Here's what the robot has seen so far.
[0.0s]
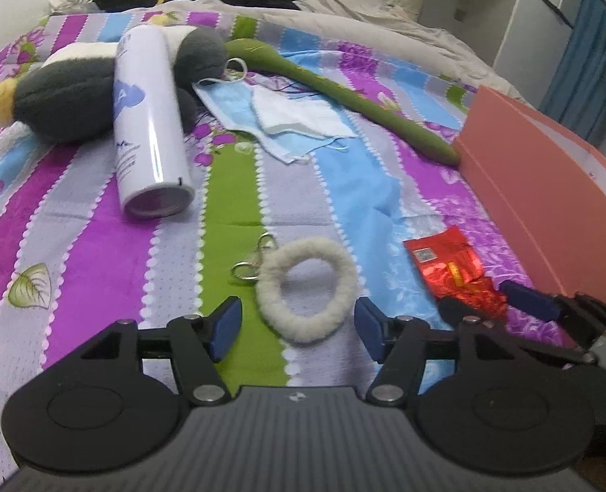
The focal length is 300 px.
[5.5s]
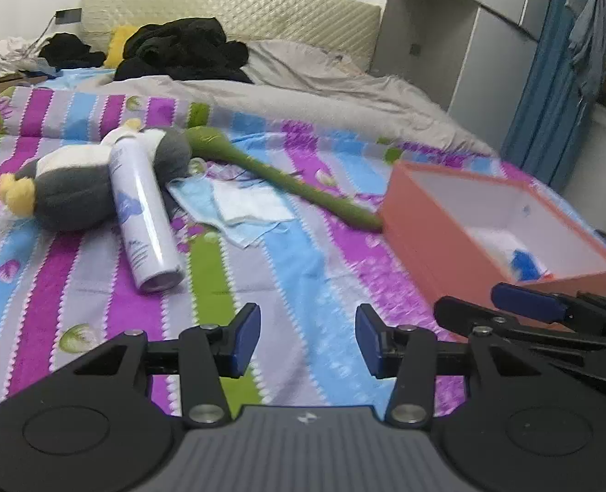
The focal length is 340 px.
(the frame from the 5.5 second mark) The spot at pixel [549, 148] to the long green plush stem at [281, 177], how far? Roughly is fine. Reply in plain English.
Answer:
The distance is about 2367 millimeters.
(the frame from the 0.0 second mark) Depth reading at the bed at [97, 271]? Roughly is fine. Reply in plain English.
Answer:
That's 173 millimeters.
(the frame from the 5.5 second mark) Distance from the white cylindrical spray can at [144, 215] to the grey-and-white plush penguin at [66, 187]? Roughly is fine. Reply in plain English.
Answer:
My estimate is 118 millimeters.
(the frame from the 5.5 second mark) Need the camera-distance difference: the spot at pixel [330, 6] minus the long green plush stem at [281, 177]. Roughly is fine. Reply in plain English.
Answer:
Around 1149 millimeters, I think.
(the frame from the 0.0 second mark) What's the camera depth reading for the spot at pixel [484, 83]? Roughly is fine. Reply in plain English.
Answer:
697 millimeters or so.
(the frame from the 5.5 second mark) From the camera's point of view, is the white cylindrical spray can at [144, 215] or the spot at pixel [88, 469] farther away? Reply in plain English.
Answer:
The more distant is the white cylindrical spray can at [144, 215].
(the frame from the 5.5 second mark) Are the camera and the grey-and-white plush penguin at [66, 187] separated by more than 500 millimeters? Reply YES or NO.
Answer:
NO.
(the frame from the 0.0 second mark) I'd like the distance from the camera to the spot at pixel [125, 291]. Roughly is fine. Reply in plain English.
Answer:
Roughly 169 millimeters.
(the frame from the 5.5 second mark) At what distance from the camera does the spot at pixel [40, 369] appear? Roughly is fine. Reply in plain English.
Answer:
Approximately 252 millimeters.
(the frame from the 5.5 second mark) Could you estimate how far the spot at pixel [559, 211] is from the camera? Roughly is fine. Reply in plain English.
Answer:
It's roughly 529 millimeters from the lens.
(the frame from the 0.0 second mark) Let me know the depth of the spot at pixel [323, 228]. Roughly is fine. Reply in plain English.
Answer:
243 millimeters.
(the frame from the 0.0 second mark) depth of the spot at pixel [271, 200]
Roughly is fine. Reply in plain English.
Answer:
About 257 millimeters from the camera.
